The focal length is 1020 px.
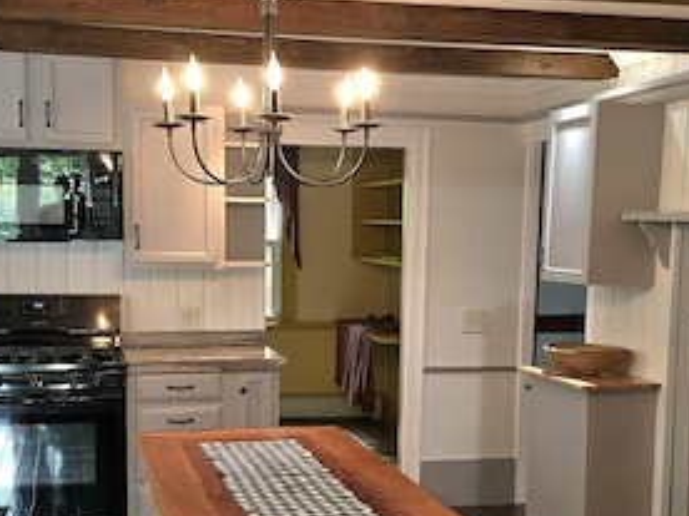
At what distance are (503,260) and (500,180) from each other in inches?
17.5

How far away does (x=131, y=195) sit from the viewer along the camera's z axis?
16.0 feet

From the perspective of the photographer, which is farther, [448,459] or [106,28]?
[448,459]

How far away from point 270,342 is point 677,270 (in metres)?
3.97

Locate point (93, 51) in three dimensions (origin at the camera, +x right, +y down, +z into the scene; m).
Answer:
(-1.06, -0.87, 4.44)

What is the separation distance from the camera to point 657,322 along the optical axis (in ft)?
14.8

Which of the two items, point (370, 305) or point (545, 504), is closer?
point (545, 504)

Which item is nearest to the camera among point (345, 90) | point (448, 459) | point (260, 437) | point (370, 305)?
point (345, 90)

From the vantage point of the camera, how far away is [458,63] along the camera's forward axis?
474 centimetres

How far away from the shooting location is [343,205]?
7765 millimetres

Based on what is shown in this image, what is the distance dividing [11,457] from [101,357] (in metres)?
0.60

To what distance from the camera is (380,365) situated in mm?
7230

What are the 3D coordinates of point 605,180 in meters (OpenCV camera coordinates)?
(1.14, -0.33, 4.48)

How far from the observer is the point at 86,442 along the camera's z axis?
4.49m

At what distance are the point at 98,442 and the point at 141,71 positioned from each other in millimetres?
1780

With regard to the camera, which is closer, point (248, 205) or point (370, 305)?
point (248, 205)

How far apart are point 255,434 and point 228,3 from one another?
159 cm

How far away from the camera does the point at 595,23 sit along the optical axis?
4044 mm

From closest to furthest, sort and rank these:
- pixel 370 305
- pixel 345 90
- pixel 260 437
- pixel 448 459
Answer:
pixel 345 90 < pixel 260 437 < pixel 448 459 < pixel 370 305

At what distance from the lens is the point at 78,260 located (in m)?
5.10

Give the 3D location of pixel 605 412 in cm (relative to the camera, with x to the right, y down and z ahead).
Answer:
(115, 68, 442)

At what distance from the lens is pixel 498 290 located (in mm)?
5749

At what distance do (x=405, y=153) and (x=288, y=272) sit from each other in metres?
2.26
